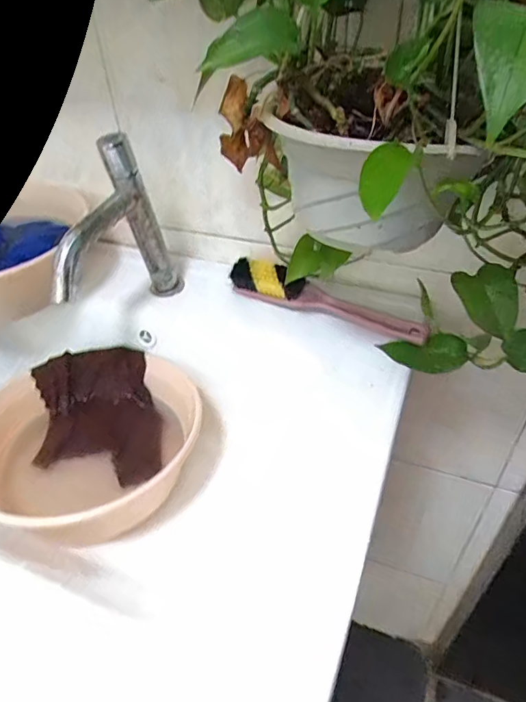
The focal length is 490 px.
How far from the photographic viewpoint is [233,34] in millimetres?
307

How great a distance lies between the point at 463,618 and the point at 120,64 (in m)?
1.122

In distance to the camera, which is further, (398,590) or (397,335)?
(398,590)

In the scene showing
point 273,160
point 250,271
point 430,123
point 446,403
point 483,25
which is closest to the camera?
point 483,25

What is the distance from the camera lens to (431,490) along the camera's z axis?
761 mm

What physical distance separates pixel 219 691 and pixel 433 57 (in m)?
0.395

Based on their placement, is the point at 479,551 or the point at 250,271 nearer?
the point at 250,271

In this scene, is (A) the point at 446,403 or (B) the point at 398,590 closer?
(A) the point at 446,403

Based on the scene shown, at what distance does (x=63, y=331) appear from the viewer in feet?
1.907

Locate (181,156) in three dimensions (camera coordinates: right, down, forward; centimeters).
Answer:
(-8.8, -21.1, 53.0)

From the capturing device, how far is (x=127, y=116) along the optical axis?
0.529 m

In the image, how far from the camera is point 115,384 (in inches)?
22.44

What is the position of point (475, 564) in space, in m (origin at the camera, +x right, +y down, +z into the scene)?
(0.377, 0.379, 0.864)

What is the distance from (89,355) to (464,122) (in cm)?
45.0

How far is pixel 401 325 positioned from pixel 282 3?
29.8 centimetres

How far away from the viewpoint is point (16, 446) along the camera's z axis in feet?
1.687

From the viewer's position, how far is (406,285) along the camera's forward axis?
538 millimetres

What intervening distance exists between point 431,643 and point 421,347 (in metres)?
0.924

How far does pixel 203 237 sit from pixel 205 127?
13.8cm

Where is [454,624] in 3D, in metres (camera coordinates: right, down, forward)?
(0.402, 0.574, 1.021)

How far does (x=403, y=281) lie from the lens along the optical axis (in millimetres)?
535

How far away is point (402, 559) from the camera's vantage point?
930mm

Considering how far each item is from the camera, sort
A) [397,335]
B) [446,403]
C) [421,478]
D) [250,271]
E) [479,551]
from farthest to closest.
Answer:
[479,551] > [421,478] > [446,403] > [250,271] > [397,335]
